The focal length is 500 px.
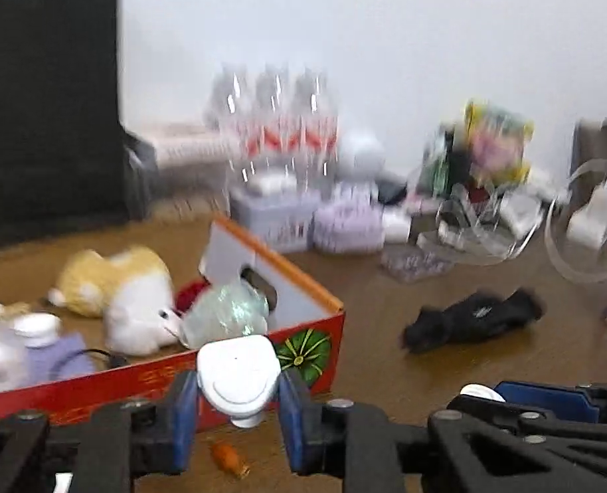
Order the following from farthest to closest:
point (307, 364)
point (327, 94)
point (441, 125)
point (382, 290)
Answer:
1. point (441, 125)
2. point (327, 94)
3. point (382, 290)
4. point (307, 364)

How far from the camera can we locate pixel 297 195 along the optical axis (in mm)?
609

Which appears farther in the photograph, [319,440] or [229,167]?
[229,167]

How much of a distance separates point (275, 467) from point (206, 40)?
52.4cm

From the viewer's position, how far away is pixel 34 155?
44.8 centimetres

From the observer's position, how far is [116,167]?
493 millimetres

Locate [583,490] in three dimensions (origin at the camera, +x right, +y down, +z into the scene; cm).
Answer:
(4.7, 3.8, 6.3)

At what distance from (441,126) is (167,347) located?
65.6cm

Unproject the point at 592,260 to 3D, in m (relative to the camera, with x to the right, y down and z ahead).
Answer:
(0.453, 0.016, 0.674)

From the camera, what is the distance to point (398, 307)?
496mm

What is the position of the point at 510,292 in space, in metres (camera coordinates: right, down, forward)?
(0.248, 0.052, 0.551)

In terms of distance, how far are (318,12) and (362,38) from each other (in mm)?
86

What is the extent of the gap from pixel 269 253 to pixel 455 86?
0.59 m

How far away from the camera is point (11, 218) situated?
456 millimetres

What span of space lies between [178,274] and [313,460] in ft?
1.38

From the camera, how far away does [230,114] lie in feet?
2.06

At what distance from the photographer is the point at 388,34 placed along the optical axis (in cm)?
72.3

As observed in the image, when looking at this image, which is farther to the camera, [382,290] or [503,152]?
[503,152]

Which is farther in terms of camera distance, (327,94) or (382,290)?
(327,94)

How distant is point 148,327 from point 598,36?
122.8cm

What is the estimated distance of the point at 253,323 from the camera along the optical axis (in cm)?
36.2

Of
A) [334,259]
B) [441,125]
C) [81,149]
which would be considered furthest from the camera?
[441,125]

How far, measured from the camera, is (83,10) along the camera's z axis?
1.371ft
